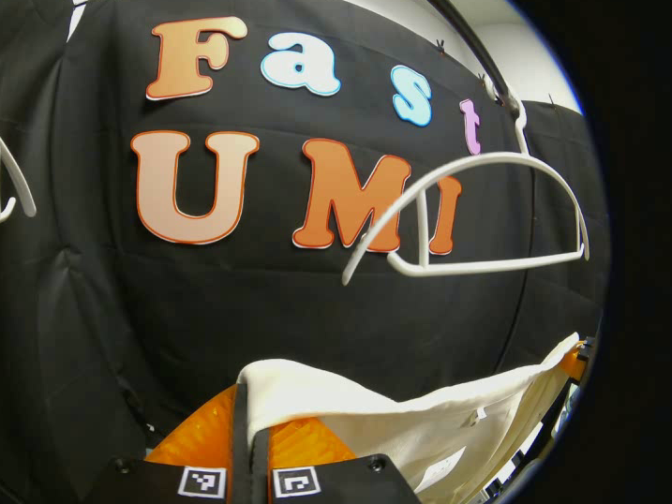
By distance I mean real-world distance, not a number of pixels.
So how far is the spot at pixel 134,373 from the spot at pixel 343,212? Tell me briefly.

About 84.5 cm, straight-line.

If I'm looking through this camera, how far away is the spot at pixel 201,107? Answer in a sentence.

Its depth is about 57.3 cm.

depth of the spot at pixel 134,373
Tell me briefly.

71.4 cm.

